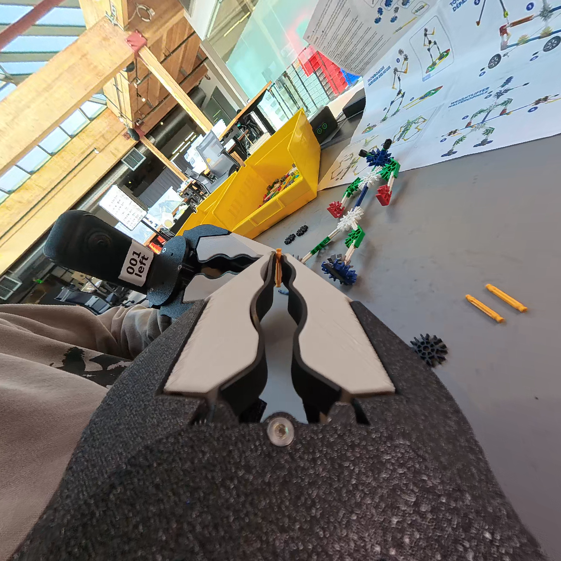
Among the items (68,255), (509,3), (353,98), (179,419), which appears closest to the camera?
(179,419)

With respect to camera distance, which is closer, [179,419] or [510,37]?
[179,419]

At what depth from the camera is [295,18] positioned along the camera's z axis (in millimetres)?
3842

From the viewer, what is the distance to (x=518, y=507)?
4.00 inches

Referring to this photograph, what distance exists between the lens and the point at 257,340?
0.258ft

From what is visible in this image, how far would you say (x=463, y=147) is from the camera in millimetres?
263

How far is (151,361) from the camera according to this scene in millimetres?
72

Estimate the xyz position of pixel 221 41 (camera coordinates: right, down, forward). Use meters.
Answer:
(-1.226, -5.003, 4.924)

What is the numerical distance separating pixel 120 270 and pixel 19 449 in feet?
0.464

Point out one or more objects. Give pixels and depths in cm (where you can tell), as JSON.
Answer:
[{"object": "black connector", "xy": [428, 349], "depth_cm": 16.0}, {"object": "short yellow rod", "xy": [278, 268]}, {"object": "grey table", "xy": [455, 242], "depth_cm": 19.9}]

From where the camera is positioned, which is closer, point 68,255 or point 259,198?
point 68,255

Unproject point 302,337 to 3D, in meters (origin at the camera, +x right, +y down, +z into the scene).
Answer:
(0.007, 0.019, 0.080)

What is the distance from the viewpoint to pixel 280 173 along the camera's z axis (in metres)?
0.687

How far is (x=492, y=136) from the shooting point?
24.4 centimetres

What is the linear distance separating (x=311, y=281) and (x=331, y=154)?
53.3 centimetres

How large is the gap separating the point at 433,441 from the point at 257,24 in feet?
20.688

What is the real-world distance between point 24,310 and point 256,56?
249.39 inches

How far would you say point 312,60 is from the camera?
4.303 metres
